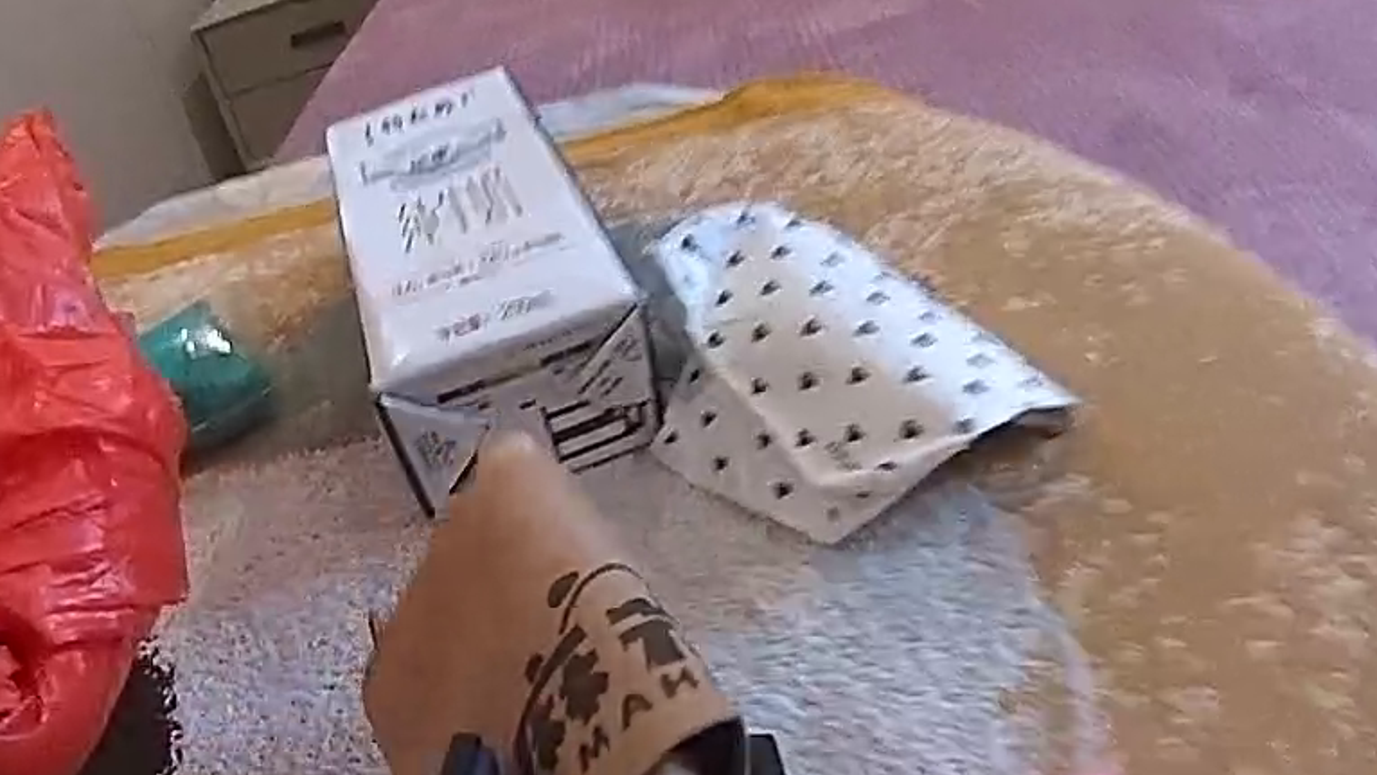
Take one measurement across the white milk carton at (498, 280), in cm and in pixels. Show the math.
True span: about 5.3 cm
Endpoints: (361, 323), (614, 245)
Span in pixels = sqrt((614 - 361)^2 + (323 - 245)^2) = 265 px
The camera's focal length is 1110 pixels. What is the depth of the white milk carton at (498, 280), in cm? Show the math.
Depth = focal length * true span / span in pixels = 1110 * 5.3 / 265 = 22.2 cm
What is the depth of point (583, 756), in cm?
10.9
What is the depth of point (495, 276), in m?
0.218
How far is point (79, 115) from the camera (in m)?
1.626
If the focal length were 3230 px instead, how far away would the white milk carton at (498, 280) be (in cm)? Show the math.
Depth = focal length * true span / span in pixels = 3230 * 5.3 / 265 = 64.6 cm
